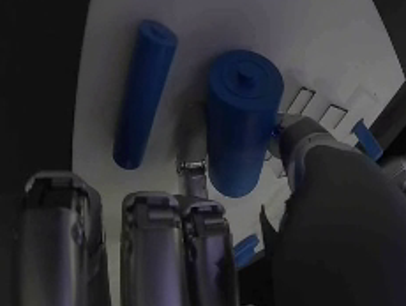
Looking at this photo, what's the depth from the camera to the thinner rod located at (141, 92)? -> Approximately 0.079 meters.
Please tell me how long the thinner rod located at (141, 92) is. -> 0.052 meters end to end.
